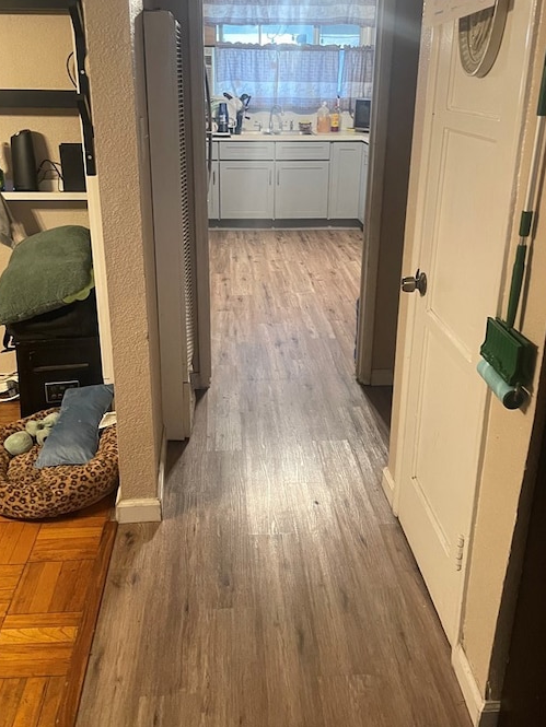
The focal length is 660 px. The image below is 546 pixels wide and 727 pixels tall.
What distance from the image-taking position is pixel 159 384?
2.54 meters

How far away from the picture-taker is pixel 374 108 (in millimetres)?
2888

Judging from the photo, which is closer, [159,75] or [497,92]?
[497,92]

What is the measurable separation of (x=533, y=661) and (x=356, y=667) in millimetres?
547

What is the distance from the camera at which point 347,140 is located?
6063 mm

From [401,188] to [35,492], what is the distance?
201 centimetres

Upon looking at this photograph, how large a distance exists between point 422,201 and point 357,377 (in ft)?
5.04

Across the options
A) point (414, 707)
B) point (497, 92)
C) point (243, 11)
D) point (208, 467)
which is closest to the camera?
point (497, 92)

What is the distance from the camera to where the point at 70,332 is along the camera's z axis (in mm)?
2682

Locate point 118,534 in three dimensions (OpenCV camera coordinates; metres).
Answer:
(-0.52, 0.57, 2.23)

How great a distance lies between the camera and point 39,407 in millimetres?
2800

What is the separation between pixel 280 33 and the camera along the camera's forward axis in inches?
253

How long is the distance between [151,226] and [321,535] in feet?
4.02

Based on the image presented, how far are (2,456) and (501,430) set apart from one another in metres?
1.81

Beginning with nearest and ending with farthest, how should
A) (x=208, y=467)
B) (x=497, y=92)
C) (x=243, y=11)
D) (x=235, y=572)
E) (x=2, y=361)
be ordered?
(x=497, y=92) < (x=235, y=572) < (x=208, y=467) < (x=2, y=361) < (x=243, y=11)

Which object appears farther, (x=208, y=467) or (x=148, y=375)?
(x=208, y=467)

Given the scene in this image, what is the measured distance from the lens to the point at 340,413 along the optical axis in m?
3.03

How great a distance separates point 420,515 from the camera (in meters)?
2.05

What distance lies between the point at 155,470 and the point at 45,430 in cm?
58

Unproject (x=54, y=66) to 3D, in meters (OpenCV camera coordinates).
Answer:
(-0.95, -1.29, 2.76)

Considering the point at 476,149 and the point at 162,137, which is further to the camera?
the point at 162,137

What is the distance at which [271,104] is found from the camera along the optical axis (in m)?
6.69

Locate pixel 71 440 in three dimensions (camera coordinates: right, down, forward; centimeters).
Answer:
(-73, 28, 240)
